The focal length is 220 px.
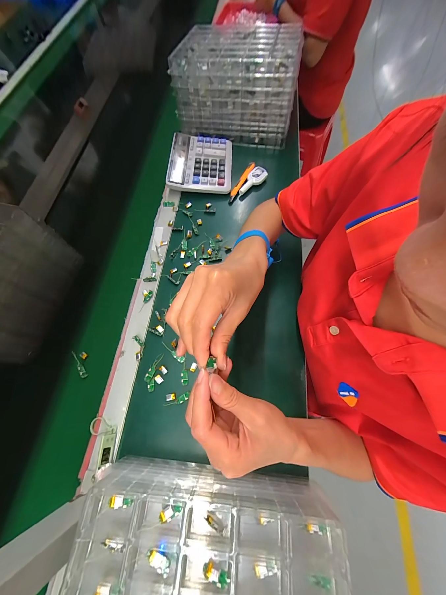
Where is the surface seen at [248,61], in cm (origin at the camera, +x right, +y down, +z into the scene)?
(5.5, -50.5, 46.1)

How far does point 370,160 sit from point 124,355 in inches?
18.29

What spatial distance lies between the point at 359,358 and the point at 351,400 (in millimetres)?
53

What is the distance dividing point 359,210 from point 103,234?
212.1 cm

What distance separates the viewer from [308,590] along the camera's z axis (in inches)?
9.07

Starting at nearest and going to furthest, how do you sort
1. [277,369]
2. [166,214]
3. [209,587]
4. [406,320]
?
[406,320] → [209,587] → [277,369] → [166,214]

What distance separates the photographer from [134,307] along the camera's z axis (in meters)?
0.437

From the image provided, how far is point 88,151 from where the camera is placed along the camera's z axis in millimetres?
1293

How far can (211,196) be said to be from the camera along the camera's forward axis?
52.8cm

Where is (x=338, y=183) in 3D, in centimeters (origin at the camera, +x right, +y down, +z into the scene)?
(14.6, -14.5, 27.2)

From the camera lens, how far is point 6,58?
3.287 ft

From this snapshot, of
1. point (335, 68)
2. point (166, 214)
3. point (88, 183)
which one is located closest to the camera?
point (166, 214)

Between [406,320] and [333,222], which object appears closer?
[406,320]

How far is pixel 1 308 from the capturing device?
36.1 cm

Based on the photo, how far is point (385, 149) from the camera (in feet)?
0.727

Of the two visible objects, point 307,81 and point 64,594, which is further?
point 307,81

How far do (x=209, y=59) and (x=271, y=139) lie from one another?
215 millimetres

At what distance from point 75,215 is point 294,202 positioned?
6.036 feet

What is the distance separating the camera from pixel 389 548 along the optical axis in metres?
1.002

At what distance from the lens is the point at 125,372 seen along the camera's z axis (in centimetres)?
39.4

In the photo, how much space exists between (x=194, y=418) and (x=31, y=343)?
1.434 feet

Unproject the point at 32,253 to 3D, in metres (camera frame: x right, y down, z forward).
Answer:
(-0.346, -0.080, 0.391)

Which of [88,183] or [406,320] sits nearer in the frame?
[406,320]
